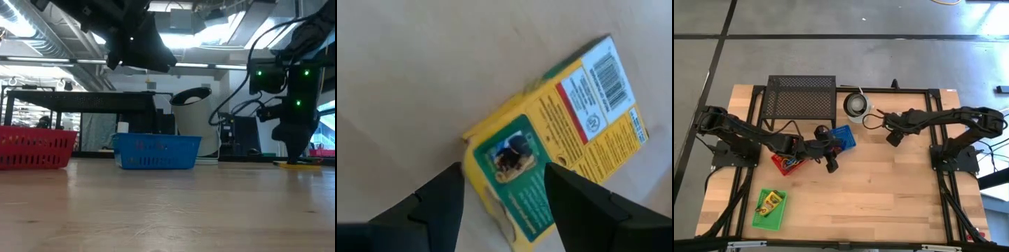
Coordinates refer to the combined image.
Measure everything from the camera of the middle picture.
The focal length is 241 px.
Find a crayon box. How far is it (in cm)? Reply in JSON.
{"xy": [567, 141], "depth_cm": 12.8}
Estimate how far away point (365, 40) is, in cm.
9.7
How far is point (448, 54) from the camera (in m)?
0.109
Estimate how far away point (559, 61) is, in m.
0.131
